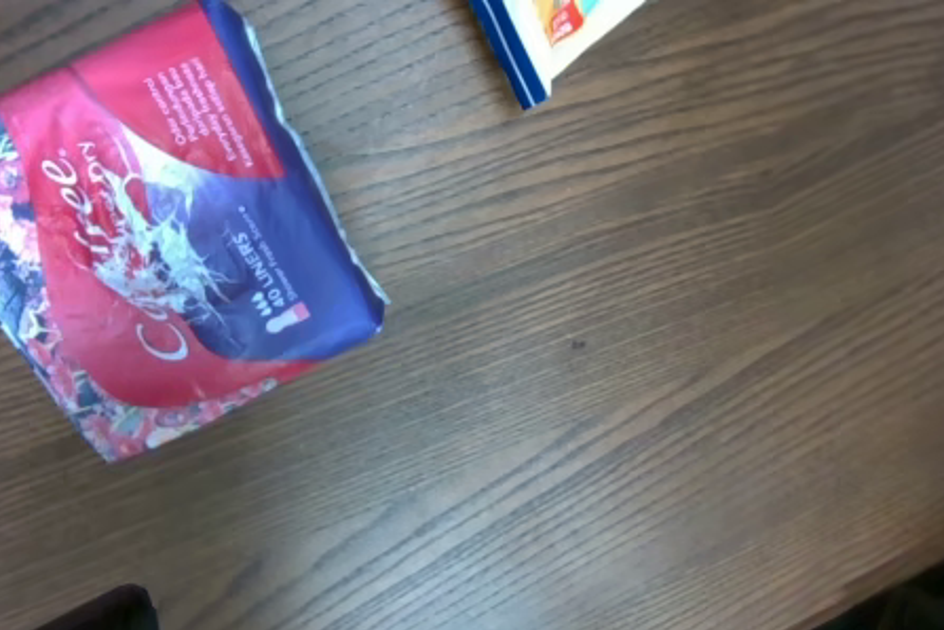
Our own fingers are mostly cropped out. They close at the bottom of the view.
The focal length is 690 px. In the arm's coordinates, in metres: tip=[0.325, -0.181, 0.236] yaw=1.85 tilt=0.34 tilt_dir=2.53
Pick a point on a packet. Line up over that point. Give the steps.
Packet: pixel (119, 197)
Spot straight below the gripper: (365, 332)
Error right in the picture ~ -0.084 m
Error up in the picture ~ 0.059 m
Picture right, in the arm's axes = (cos(yaw), sin(yaw)) = (cos(1.85), sin(1.85)) = (-0.276, 0.961)
Picture up, in the arm's axes = (-sin(yaw), cos(yaw)) = (-0.961, -0.276)
Move = error right * picture right + error up * picture up = -0.084 * (-0.276, 0.961) + 0.059 * (-0.961, -0.276) = (-0.034, -0.097) m
New position = tip + move = (0.325, -0.181) + (-0.034, -0.097) = (0.291, -0.278) m
Length of the move = sqrt((-0.034)**2 + (-0.097)**2) = 0.103 m
Already lined up (within 0.02 m)? 0.103 >= 0.02, so no
